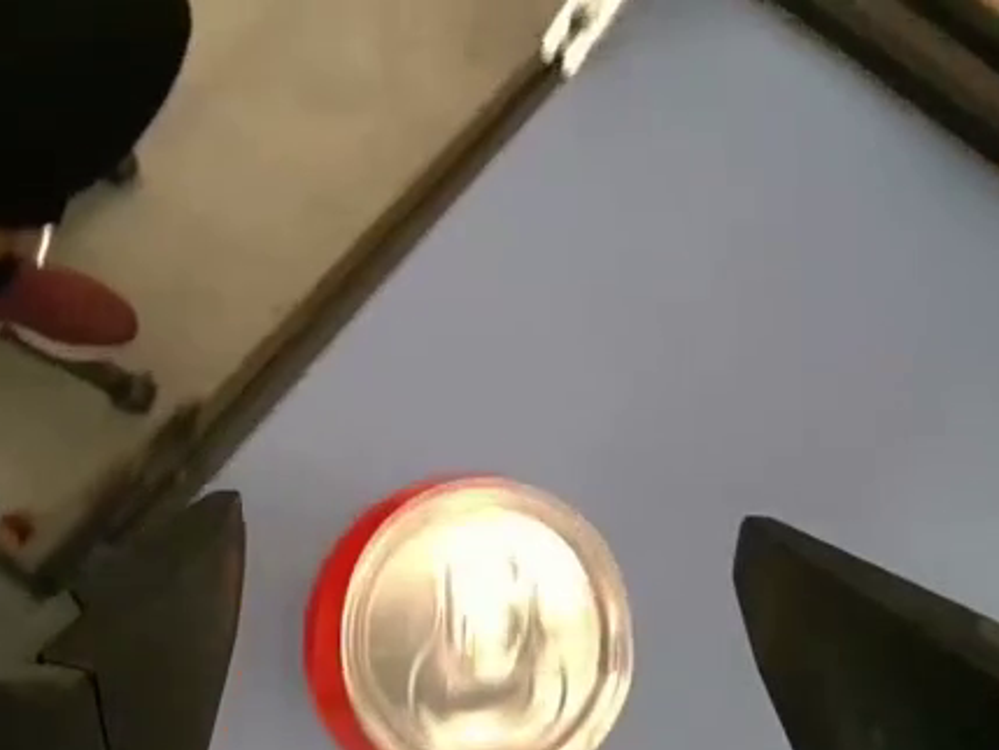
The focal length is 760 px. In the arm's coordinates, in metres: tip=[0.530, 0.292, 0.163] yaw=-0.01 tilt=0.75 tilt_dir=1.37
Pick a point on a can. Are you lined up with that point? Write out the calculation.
Can: pixel (476, 627)
Going straight down, the gripper lands at: (473, 584)
Offset right in the picture ≈ 0.001 m
Offset up in the picture ≈ -0.007 m
Picture right, in the arm's axes = (cos(yaw), sin(yaw)) = (cos(-0.01), sin(-0.01)) = (1.000, -0.010)
Picture up, in the arm's axes = (-sin(yaw), cos(yaw)) = (0.010, 1.000)
Move = offset right * picture right + offset up * picture up = 0.001 * (1.000, -0.010) + (-0.007) * (0.010, 1.000) = (0.001, -0.007) m
Goal = tip + move = (0.530, 0.292) + (0.001, -0.007) = (0.531, 0.285) m
Length of the move = sqrt(0.001^2 + (-0.007)^2) = 0.007 m
Lined up (within 0.02 m)? 0.007 < 0.02, so yes
